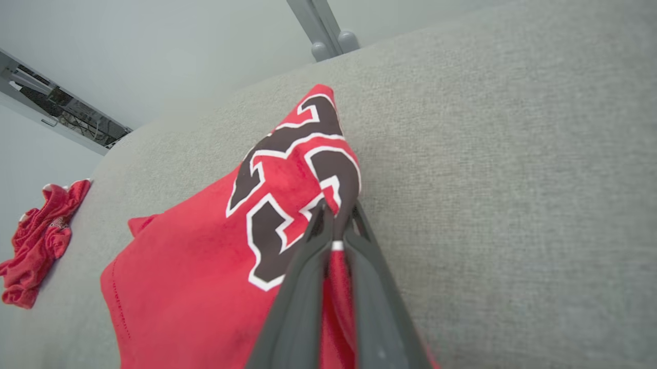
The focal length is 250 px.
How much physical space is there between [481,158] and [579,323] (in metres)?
0.088

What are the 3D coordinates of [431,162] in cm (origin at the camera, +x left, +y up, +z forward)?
(-6.5, 1.3, 15.9)

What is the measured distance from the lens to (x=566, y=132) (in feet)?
0.431

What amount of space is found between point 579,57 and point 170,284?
291mm

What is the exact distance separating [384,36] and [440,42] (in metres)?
0.389

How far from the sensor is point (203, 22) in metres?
0.593

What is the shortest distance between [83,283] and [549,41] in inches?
20.64

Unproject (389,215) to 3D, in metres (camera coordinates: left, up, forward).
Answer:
(-0.038, -0.020, 0.154)

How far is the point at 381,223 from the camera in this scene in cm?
15.4

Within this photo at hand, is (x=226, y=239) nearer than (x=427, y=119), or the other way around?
(x=226, y=239)

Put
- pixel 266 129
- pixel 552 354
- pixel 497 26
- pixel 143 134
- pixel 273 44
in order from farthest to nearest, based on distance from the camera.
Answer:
pixel 273 44 > pixel 143 134 > pixel 266 129 > pixel 497 26 > pixel 552 354

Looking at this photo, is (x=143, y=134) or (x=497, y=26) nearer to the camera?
(x=497, y=26)

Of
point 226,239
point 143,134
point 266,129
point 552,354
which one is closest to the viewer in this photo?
point 552,354

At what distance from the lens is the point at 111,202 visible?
14.46 inches

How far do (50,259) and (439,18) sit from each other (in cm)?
80.7

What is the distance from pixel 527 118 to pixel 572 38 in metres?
0.073

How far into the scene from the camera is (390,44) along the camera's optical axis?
244 mm

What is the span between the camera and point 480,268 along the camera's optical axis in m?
0.121

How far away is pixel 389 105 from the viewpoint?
0.654ft

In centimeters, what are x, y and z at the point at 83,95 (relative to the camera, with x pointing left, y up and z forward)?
(94.5, 34.4, 93.7)

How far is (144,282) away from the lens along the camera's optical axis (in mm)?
167

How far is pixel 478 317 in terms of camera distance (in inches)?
4.44

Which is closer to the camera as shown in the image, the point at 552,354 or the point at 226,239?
the point at 552,354
